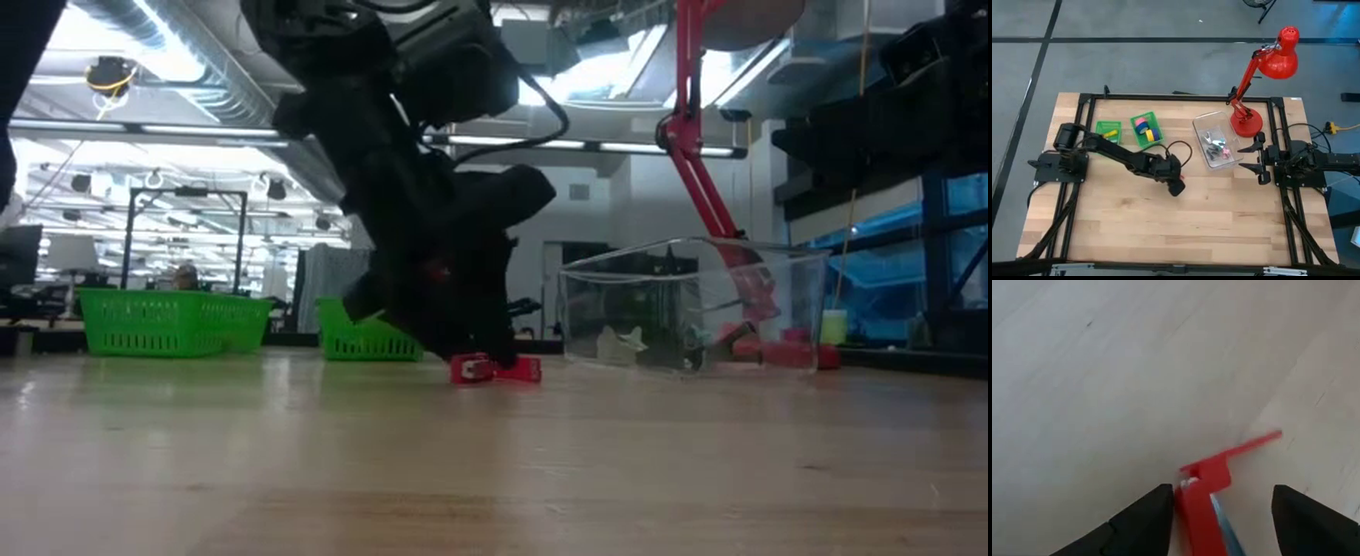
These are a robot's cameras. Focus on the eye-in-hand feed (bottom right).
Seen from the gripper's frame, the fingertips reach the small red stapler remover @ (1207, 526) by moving 0.5 cm left, 0.5 cm down and 0.9 cm back.
